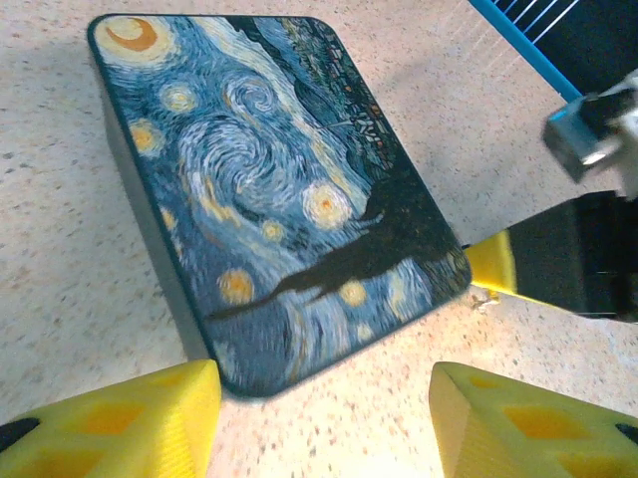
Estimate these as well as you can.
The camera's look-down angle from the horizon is 57°.
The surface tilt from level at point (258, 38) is 1°.
